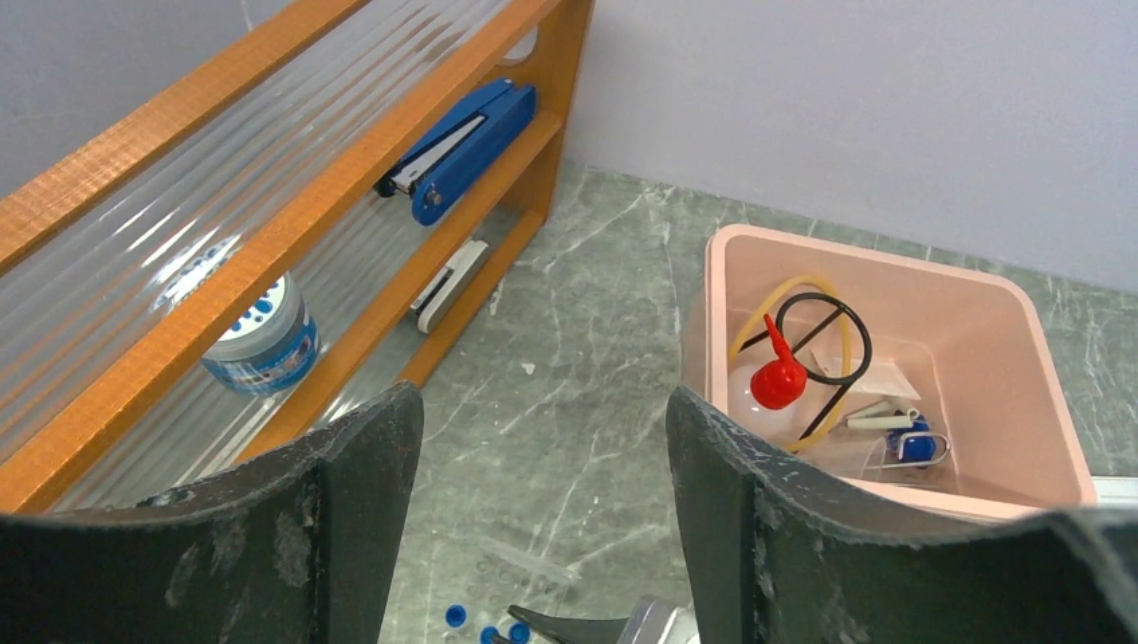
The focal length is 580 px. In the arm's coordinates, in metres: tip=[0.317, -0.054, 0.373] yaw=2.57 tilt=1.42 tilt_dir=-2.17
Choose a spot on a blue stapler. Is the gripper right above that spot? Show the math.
Blue stapler: pixel (452, 154)
Spot straight below the gripper: (480, 573)
Gap right in the picture ≈ -0.050 m
Gap up in the picture ≈ 0.251 m
Picture right, in the arm's axes = (cos(yaw), sin(yaw)) = (cos(2.57), sin(2.57)) = (-0.841, 0.541)
Picture up, in the arm's axes = (-sin(yaw), cos(yaw)) = (-0.541, -0.841)
Move = gap right × picture right + gap up × picture up = -0.050 × (-0.841, 0.541) + 0.251 × (-0.541, -0.841) = (-0.094, -0.238) m
Target = tip + move = (0.317, -0.054) + (-0.094, -0.238) = (0.223, -0.292) m
Distance to move = √((-0.094)² + (-0.238)²) = 0.256 m
Lined up (within 0.02 m)? 0.256 ≥ 0.02, so no
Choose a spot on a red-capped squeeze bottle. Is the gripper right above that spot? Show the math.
Red-capped squeeze bottle: pixel (764, 385)
Spot straight below the gripper: (480, 573)
Gap right in the picture ≈ 0.193 m
Gap up in the picture ≈ 0.121 m
Picture right, in the arm's axes = (cos(yaw), sin(yaw)) = (cos(2.57), sin(2.57)) = (-0.841, 0.541)
Picture up, in the arm's axes = (-sin(yaw), cos(yaw)) = (-0.541, -0.841)
Move = gap right × picture right + gap up × picture up = 0.193 × (-0.841, 0.541) + 0.121 × (-0.541, -0.841) = (-0.228, 0.003) m
Target = tip + move = (0.317, -0.054) + (-0.228, 0.003) = (0.089, -0.051) m
Distance to move = √((-0.228)² + 0.003²) = 0.228 m
Lined up (within 0.02 m)? 0.228 ≥ 0.02, so no
